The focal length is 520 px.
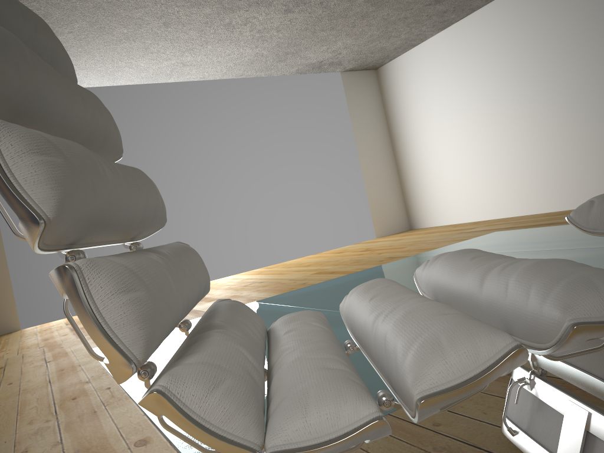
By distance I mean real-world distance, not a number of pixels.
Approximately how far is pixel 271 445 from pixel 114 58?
5328 mm

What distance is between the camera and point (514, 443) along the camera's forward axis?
0.95m

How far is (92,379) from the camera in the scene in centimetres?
235

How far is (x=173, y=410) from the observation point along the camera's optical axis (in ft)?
1.60

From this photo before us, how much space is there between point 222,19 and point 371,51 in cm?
265

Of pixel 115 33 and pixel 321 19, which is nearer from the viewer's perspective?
pixel 115 33

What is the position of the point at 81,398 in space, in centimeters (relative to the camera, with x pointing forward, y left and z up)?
(206, 87, -74)

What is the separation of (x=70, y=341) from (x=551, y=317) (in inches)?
148

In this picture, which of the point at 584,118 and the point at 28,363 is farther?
the point at 584,118

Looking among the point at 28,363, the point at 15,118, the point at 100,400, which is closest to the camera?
the point at 15,118

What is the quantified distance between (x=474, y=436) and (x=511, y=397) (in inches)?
4.9

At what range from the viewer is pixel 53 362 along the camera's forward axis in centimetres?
300

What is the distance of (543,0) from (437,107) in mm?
1853

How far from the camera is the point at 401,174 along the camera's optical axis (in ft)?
25.5

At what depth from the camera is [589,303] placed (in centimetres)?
53

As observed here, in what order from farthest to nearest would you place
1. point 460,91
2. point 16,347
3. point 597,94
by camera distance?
point 460,91, point 597,94, point 16,347

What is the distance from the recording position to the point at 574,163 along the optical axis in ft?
17.7

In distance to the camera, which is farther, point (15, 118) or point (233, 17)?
point (233, 17)

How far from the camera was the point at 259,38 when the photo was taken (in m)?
5.50

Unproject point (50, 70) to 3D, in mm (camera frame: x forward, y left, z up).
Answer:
(695, 335, 187)

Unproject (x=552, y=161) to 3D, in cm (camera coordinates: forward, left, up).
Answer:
(560, -269, 53)

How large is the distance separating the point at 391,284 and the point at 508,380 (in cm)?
66

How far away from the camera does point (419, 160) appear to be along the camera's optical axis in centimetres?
739
